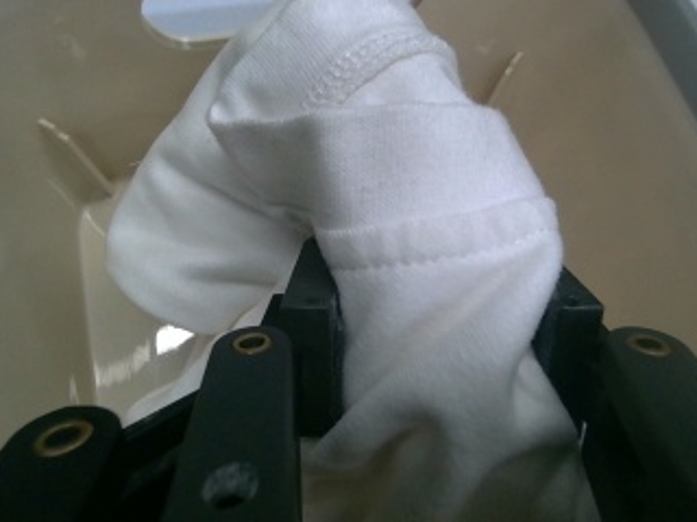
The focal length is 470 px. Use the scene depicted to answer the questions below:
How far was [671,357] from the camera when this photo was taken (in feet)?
0.214

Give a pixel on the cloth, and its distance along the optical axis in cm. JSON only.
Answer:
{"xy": [388, 164], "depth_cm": 7.4}

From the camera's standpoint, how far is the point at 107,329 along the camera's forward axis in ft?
0.559

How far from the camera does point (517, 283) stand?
0.071m

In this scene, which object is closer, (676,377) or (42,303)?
(676,377)

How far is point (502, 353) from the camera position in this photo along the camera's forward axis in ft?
0.220

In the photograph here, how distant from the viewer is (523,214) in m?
0.073

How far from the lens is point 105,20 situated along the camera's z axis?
13.3cm

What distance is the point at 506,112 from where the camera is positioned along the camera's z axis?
0.623 ft

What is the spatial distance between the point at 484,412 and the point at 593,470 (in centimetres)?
2.0

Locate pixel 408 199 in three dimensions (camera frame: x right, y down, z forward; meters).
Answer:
(0.009, -0.010, 0.073)

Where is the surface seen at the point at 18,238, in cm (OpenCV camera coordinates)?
(-9.9, -0.7, 14.6)

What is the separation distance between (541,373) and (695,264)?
85 millimetres

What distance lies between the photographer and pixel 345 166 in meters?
0.075

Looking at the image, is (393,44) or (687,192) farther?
(687,192)

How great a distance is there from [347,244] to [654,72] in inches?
4.38

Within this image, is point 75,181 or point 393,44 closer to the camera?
point 393,44

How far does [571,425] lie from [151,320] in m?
0.145
